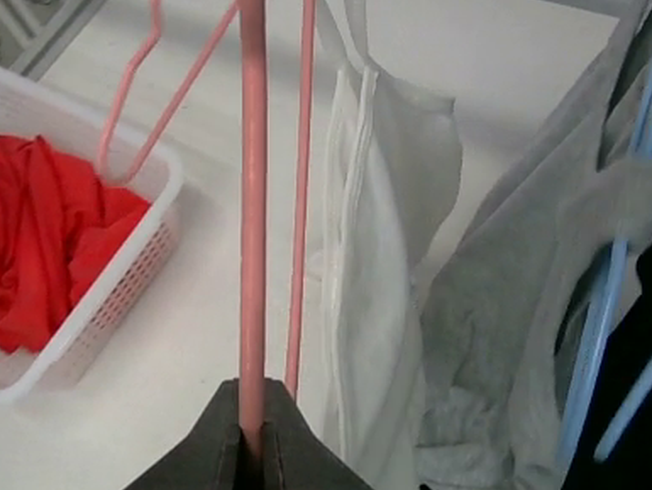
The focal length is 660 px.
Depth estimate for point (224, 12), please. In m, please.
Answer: Estimated at 0.799 metres.
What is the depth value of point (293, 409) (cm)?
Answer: About 11.8 centimetres.
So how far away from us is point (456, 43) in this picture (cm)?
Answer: About 71.3 centimetres from the camera.
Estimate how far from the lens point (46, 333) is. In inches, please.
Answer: 22.4 inches, roughly.
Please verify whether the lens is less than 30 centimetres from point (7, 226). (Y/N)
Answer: N
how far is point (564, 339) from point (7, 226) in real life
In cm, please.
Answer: It comes to 49.6 centimetres.
